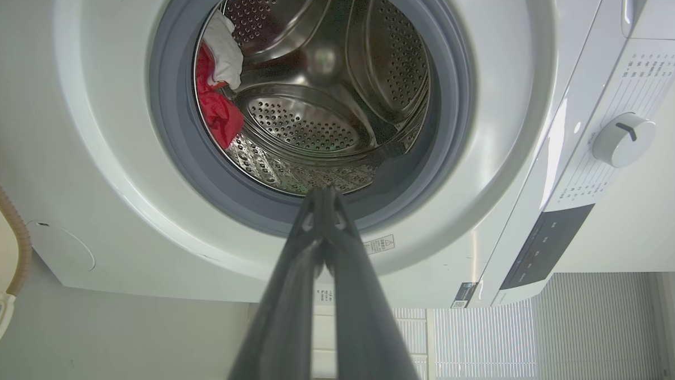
point (183, 370) camera range: 91.9 cm
d(point (85, 76), point (548, 178)): 52.3 cm
point (606, 151) depth value: 28.8 cm
point (310, 4) range from camera: 55.1 cm
depth to point (467, 195): 34.8 cm
point (548, 178) depth (from camera): 32.2 cm
